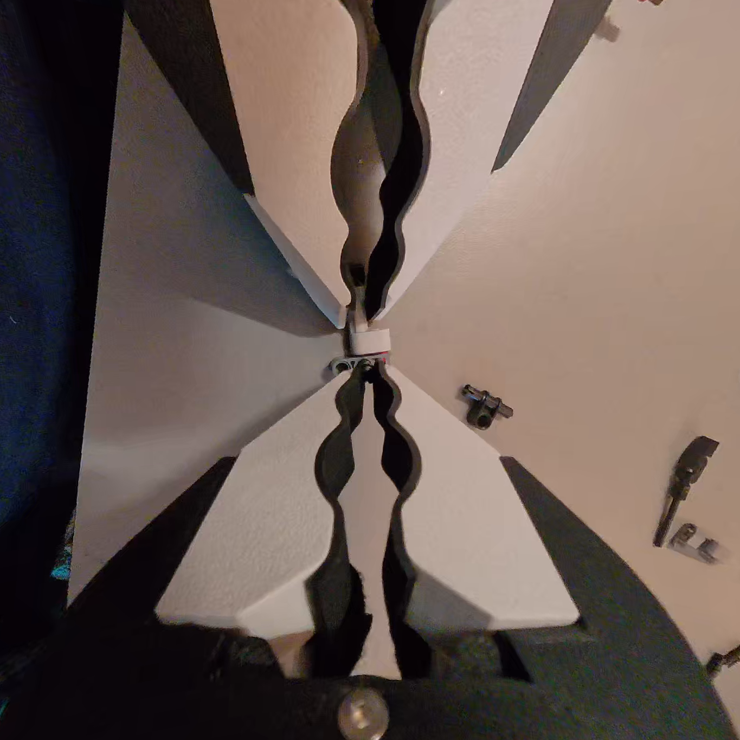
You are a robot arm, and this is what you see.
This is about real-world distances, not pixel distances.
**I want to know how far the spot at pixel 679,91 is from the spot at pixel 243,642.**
23.3 centimetres

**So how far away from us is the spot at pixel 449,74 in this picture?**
9.6 centimetres

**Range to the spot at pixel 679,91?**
18.0 centimetres

